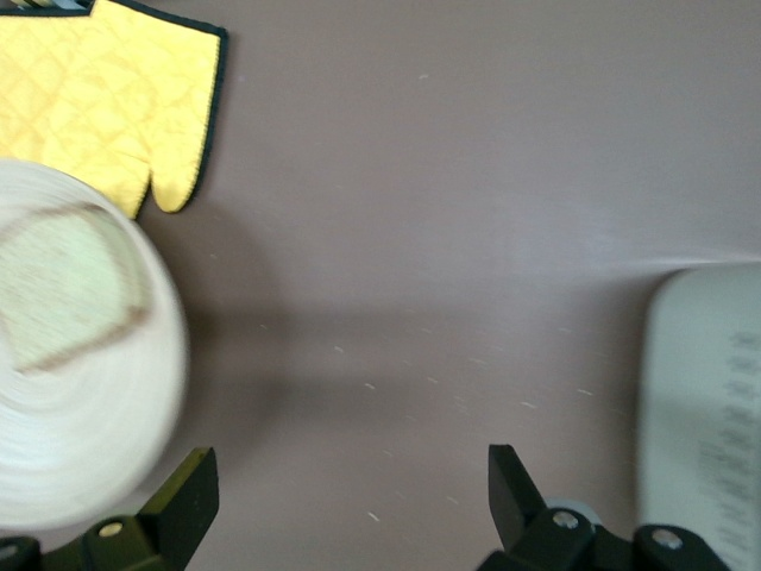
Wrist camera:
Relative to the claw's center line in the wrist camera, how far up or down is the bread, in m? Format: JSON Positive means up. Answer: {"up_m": 0.029}
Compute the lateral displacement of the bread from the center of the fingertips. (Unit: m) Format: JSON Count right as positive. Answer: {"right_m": -0.278}
